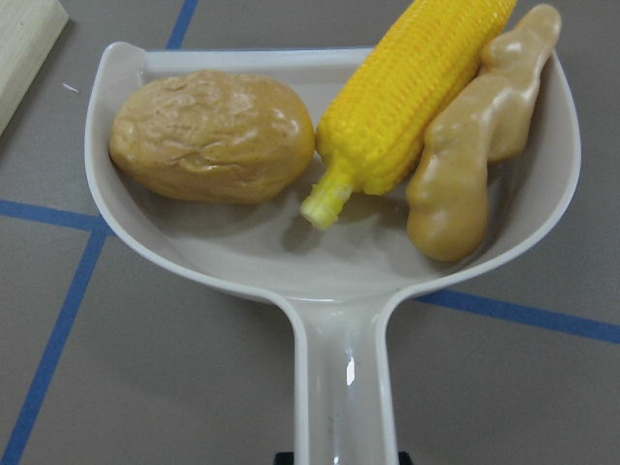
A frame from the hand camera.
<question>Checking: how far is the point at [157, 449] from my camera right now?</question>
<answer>Estimated at 23.2 centimeters.</answer>
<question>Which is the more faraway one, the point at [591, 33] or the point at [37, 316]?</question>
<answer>The point at [591, 33] is further.</answer>
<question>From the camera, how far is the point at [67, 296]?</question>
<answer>The point at [67, 296] sits about 26.2 centimeters away.</answer>
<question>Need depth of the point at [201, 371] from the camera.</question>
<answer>Its depth is about 24.5 centimeters.</answer>
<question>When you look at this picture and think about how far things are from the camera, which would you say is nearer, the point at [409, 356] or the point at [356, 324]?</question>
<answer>The nearer one is the point at [356, 324].</answer>
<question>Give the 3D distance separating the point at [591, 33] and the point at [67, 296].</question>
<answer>Straight line: 38.5 centimeters.</answer>
